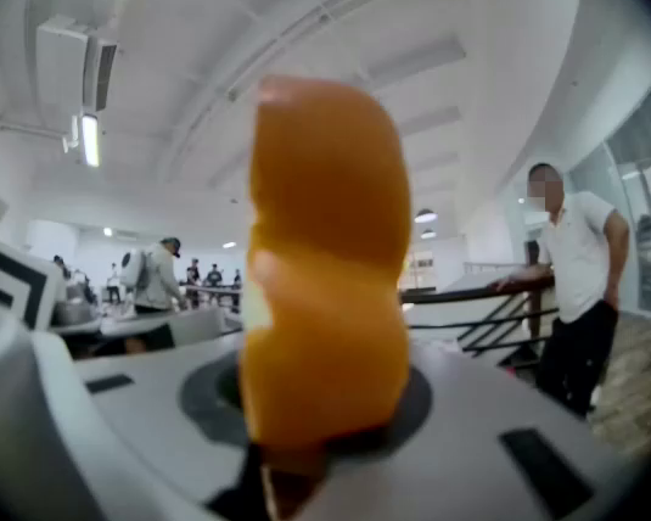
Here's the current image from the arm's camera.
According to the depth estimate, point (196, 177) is 330 cm from the camera.
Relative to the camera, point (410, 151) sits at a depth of 341 cm.
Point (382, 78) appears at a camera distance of 165 cm.
